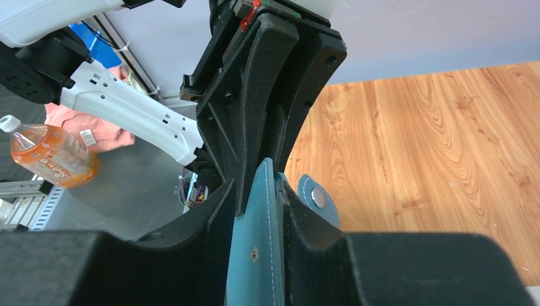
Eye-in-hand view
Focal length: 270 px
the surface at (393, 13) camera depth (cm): 55.5
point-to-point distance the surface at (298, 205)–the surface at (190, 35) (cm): 63.5
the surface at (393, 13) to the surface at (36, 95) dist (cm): 62.8
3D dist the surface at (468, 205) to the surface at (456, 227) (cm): 4.7
